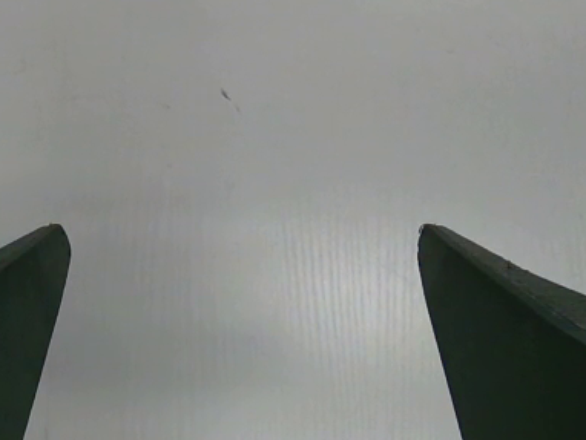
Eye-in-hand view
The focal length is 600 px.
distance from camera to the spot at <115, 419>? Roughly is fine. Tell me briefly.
Roughly 31 centimeters from the viewpoint.
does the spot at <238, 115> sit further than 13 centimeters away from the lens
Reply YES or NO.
YES
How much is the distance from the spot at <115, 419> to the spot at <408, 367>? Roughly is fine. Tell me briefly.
Roughly 16 centimeters in a straight line.
